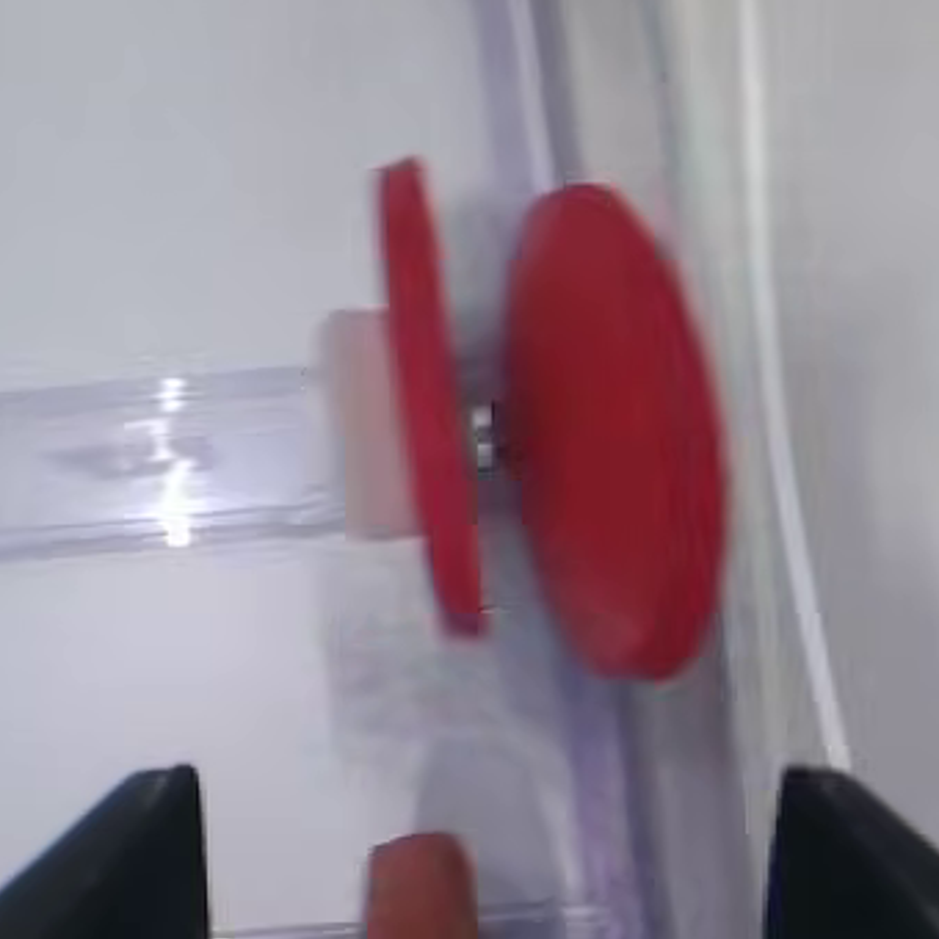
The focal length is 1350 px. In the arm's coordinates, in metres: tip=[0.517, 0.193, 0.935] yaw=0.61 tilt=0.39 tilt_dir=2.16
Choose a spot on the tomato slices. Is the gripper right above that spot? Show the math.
Tomato slices: at (614, 434)
Going straight down, the gripper lands at: (473, 657)
Offset right in the picture ≈ 0.019 m
Offset up in the picture ≈ 0.040 m
Picture right, in the arm's axes = (cos(yaw), sin(yaw)) = (cos(0.61), sin(0.61)) = (0.820, 0.573)
Picture up, in the arm's axes = (-sin(yaw), cos(yaw)) = (-0.573, 0.820)
Move = offset right × picture right + offset up × picture up = 0.019 × (0.820, 0.573) + 0.040 × (-0.573, 0.820) = (-0.007, 0.044) m
New position = tip + move = (0.517, 0.193) + (-0.007, 0.044) = (0.510, 0.237) m
Length of the move = √((-0.007)² + 0.044²) = 0.045 m
Lined up (within 0.02 m)? 0.045 ≥ 0.02, so no
